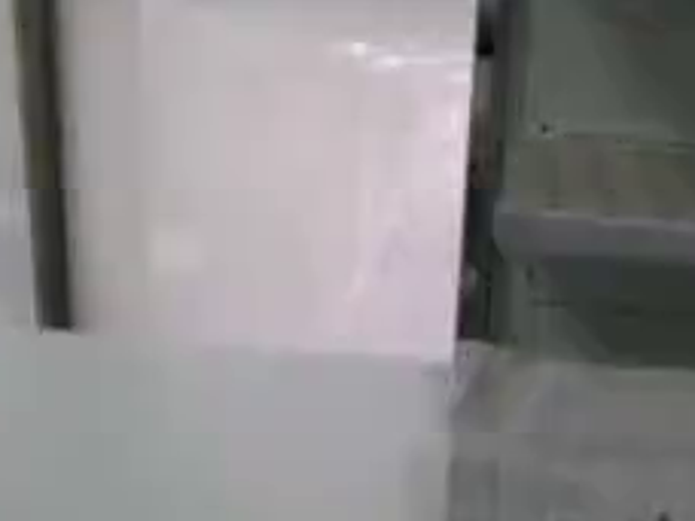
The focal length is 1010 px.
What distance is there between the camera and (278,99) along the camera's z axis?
160.5 cm

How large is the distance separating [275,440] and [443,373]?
93mm

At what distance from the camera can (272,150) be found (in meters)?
1.629

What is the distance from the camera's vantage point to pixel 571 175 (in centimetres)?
114.2

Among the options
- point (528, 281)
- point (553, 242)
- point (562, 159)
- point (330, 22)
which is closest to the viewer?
point (553, 242)

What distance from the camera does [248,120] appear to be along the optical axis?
162.8cm

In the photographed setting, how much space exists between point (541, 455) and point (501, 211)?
61.5 cm

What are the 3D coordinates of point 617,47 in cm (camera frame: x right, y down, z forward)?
(34.8, -27.7, 127.6)

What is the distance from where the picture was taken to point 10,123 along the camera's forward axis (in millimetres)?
1723

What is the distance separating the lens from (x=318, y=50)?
1.571 meters

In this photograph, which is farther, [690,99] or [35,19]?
[35,19]

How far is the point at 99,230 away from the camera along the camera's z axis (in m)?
1.734

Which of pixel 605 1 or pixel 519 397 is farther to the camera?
pixel 605 1

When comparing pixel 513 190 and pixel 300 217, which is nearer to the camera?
pixel 513 190

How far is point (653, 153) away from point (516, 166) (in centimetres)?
22.4

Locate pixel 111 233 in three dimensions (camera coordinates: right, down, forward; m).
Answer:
(-0.362, -0.041, 1.732)

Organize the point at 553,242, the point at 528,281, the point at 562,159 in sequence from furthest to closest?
the point at 528,281, the point at 562,159, the point at 553,242

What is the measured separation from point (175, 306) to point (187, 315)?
0.079 feet

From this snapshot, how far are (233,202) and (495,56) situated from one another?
0.884m

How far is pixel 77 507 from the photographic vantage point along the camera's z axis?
1.136ft

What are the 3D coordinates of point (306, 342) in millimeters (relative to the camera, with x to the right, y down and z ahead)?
(-59, 137, 1705)

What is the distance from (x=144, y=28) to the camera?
163.0 cm

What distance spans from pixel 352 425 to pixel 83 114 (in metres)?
1.376
